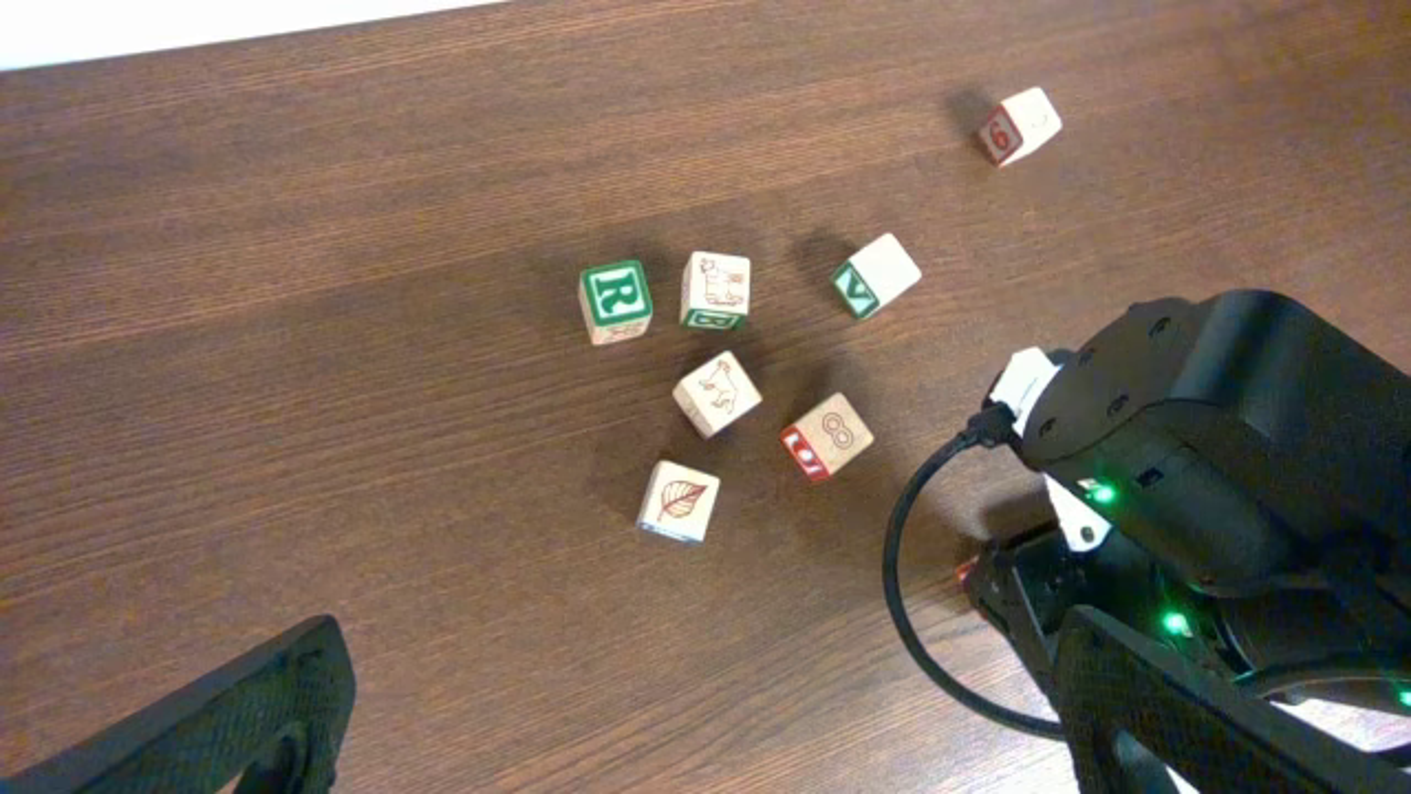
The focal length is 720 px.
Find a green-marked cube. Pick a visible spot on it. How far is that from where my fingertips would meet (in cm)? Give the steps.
Where the fingertips would meet: at (700, 652), depth ≈ 9.5 cm
Green-marked cube: at (614, 298), depth ≈ 34.9 cm
Ahead = object depth - fingertip depth = 34.9 - 9.5 = 25.4 cm
Right of the fingertips ≈ -4.5 cm
Down from the fingertips ≈ -8.2 cm
Straight-line distance = sqrt(ahead^2 + right^2 + down^2) = sqrt(25.4^2 + (-4.5)^2 + (-8.2)^2) = 27.1 cm
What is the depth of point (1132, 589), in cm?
25.0
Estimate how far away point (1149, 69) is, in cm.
49.5
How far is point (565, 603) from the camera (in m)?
0.343
